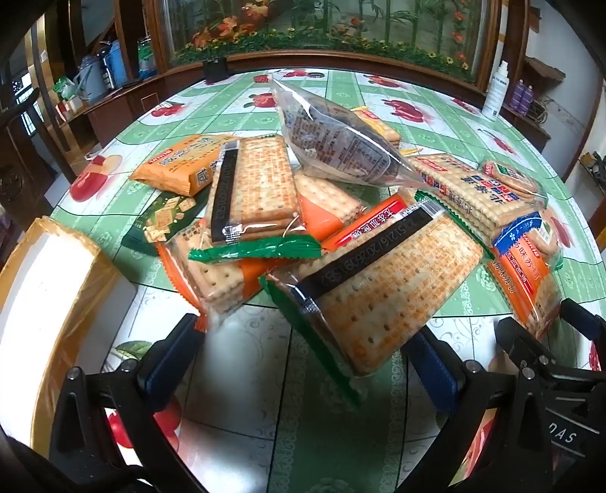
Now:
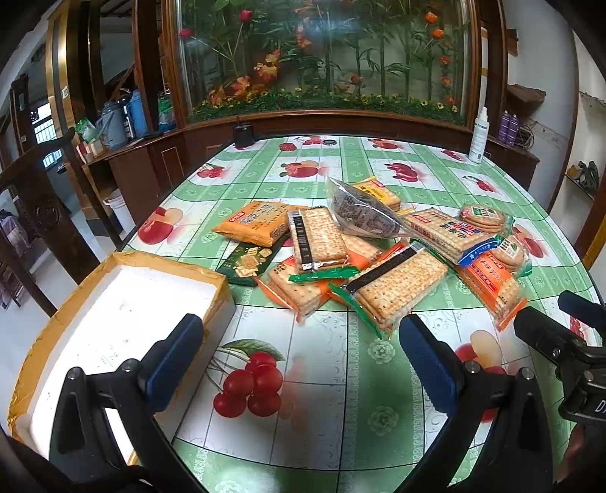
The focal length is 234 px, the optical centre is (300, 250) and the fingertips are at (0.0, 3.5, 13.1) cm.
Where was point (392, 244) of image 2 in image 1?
[385, 197]
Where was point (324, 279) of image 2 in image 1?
[251, 258]
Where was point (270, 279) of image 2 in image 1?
[177, 248]
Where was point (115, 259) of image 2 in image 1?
[39, 226]
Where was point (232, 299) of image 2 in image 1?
[124, 277]
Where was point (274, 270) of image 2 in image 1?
[183, 234]
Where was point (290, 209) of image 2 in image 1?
[235, 141]
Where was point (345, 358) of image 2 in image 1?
[279, 397]
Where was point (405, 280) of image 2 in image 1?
[415, 277]
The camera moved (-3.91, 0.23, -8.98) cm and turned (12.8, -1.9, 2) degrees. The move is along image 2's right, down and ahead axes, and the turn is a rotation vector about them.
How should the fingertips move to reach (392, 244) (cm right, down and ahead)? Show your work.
Match in image 1: (385, 197)
Lens distortion: small
With the camera's turn undone = (385, 197) rotated by (-12.8, 1.9, -2) degrees = (391, 247)
Shift in y = 247 - 244 = 3 px, too small to triangulate
Depth ≈ 24.2 cm
Right of the camera ≈ 10.2 cm
Down from the camera ≈ -0.6 cm
Offset = (right, down, depth) - fingertips = (10.2, -0.6, 24.2) - (0.0, 3.5, 13.1) = (10.2, -4.1, 11.1) cm
Between the fingers? no
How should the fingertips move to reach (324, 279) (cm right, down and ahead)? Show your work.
Match in image 1: (251, 258)
Lens distortion: small
With the camera's turn undone = (251, 258) rotated by (-12.8, 1.9, -2) degrees = (259, 313)
Shift in x = 259 - 324 = -65 px
Pixels from centre = 259 - 300 = -41 px
Depth = (focal length * move right - pixels from centre * move ahead) / shift = (234 * (-3.91) - (-41) * (-8.98)) / (-65) = (-914.94 - 368.18) / (-65) = -1283.12 / (-65) = 19.7 cm
Right of the camera = (x - centre x) * depth / focal length = (324 - 300) * 19.7 / 234 = 2.0 cm
Down from the camera = (y - centre y) * depth / focal length = (279 - 250) * 19.7 / 234 = 2.4 cm
Offset = (right, down, depth) - fingertips = (2.0, 2.4, 19.7) - (0.0, 3.5, 13.1) = (2.0, -1.1, 6.6) cm
Between the fingers? no
